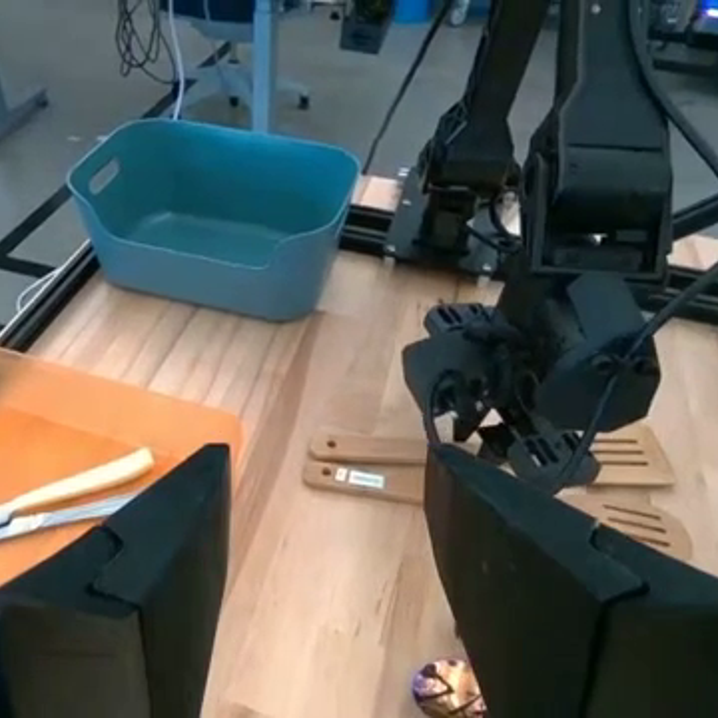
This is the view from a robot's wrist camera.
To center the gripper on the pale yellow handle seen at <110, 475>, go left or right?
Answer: Left.
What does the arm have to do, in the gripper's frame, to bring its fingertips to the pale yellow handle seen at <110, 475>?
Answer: Left: 0.139 m, then down: 0.200 m, then forward: 0.351 m.
